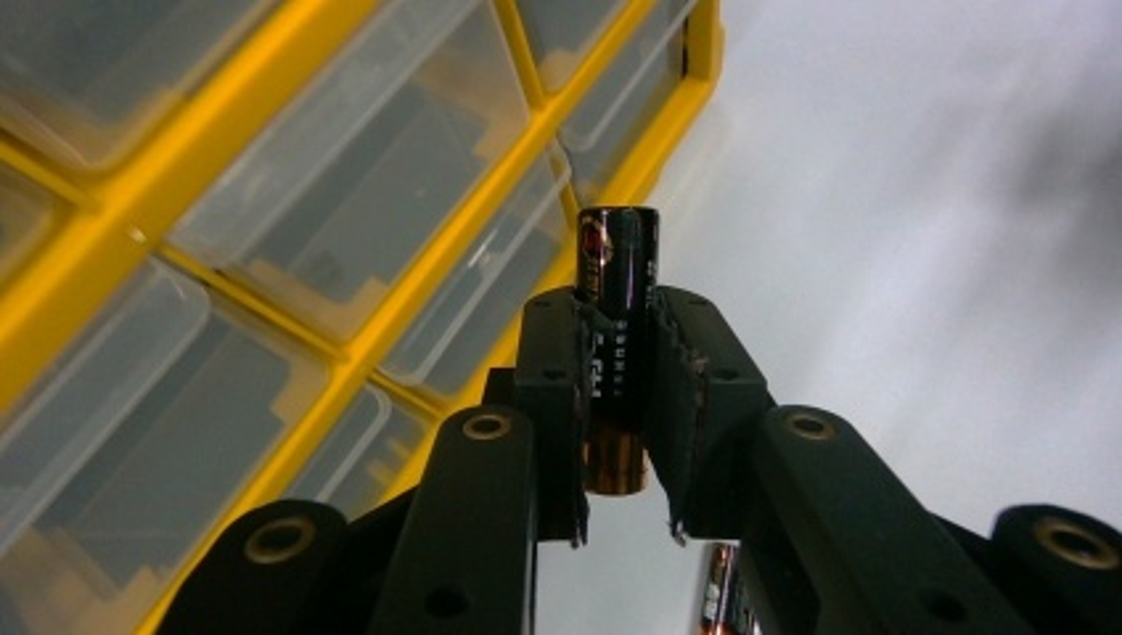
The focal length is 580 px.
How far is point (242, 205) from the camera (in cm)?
13.3
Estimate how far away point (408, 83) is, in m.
0.165
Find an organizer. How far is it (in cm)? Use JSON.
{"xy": [302, 173], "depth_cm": 14.0}
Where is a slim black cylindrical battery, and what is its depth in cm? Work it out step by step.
Position in the image: (617, 239)
Edge pixels: (607, 493), (618, 208)
Apparent span = sqrt((618 - 607)**2 + (493 - 208)**2) = 285 px
Physical span ~ 4.4 cm
Depth = focal length * physical span / apparent span = 580 * 4.4 / 285 = 9.0 cm
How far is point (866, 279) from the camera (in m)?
0.298
